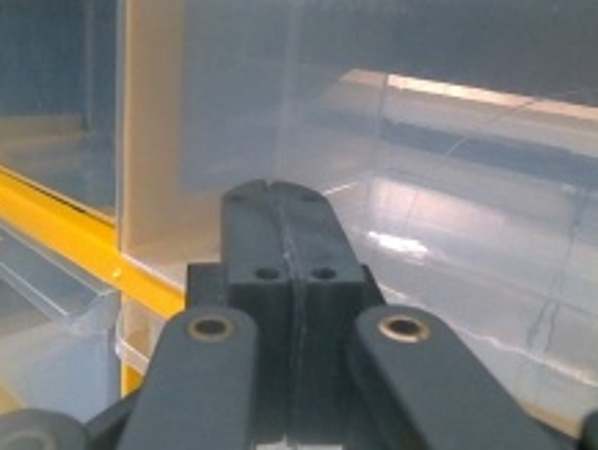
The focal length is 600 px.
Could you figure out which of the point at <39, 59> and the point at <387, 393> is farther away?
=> It would be the point at <39, 59>.
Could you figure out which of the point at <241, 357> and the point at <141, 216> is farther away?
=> It would be the point at <141, 216>.
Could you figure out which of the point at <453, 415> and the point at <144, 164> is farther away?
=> It would be the point at <144, 164>.
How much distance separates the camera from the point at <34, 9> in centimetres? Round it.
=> The camera is 18 cm from the point at <34, 9>.
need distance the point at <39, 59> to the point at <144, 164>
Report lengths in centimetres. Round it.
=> 6 cm
